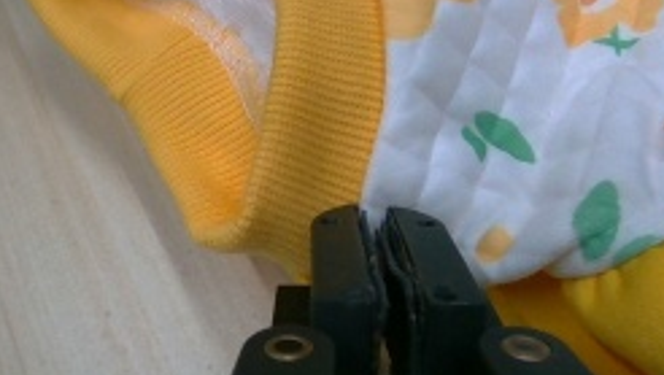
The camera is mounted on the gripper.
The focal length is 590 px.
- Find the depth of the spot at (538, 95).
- Roughly 107 millimetres.
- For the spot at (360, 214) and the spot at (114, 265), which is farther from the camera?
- The spot at (114, 265).
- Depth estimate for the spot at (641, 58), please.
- Roughly 104 millimetres.
